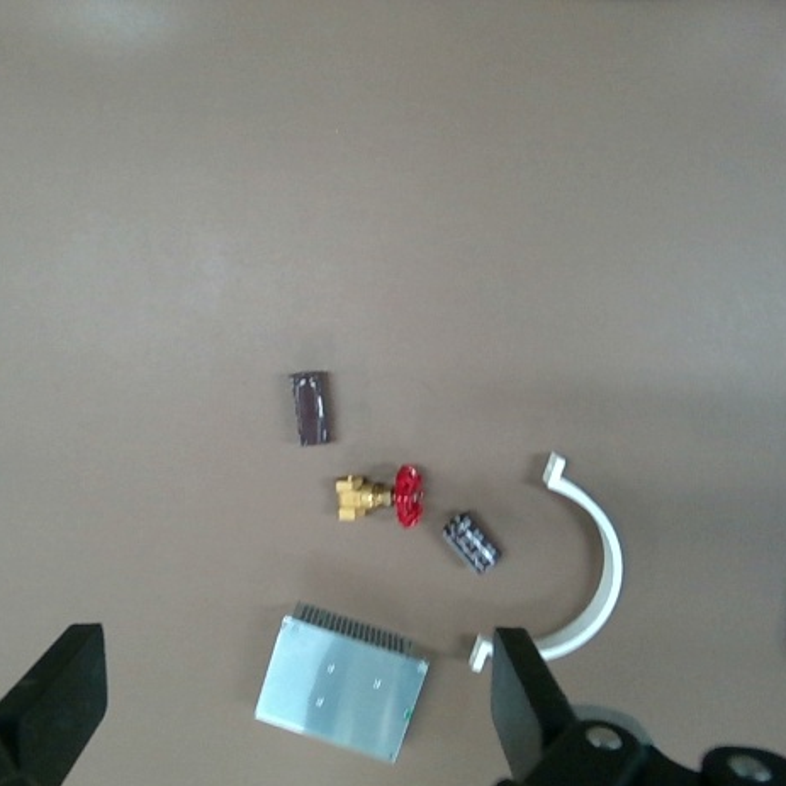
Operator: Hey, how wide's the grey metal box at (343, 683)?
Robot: Probably around 12.8 cm.
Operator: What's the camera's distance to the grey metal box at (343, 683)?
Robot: About 56.6 cm from the camera.
